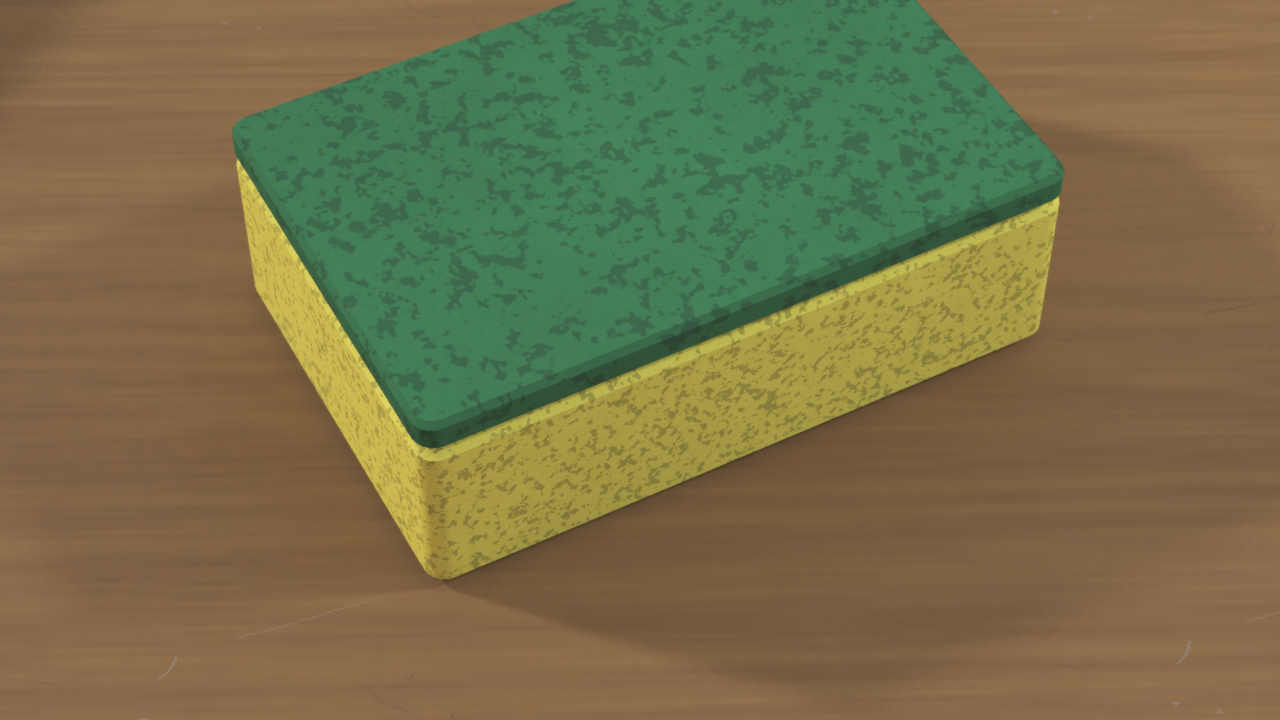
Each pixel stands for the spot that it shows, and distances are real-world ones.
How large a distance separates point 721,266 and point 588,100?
4.2 cm

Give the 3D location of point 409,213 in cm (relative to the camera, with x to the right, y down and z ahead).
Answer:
(-3.6, -2.3, 43.1)

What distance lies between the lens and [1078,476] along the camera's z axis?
0.446 m

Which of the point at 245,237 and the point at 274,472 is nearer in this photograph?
the point at 274,472

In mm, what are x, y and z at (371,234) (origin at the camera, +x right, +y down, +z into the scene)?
(-41, -19, 428)

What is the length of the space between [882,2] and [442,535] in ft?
0.389

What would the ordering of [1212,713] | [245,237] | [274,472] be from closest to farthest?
[1212,713], [274,472], [245,237]

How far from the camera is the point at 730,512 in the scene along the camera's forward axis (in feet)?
1.448

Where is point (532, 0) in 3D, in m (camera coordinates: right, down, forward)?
(-0.020, -0.067, 0.521)

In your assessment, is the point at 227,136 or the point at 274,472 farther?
the point at 227,136

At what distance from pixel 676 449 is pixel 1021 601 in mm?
58

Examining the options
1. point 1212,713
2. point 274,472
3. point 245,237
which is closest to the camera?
point 1212,713

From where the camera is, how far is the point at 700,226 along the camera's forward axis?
1.407ft

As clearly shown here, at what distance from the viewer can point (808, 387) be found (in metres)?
0.442

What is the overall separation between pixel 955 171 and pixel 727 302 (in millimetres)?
46

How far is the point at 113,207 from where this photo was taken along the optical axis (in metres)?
0.486

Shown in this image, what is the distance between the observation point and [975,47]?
513 mm

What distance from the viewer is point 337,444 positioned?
0.451m

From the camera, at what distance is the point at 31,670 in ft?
1.383

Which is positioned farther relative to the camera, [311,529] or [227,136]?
[227,136]

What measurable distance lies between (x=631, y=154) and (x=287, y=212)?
0.180 ft

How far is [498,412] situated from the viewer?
1.336ft
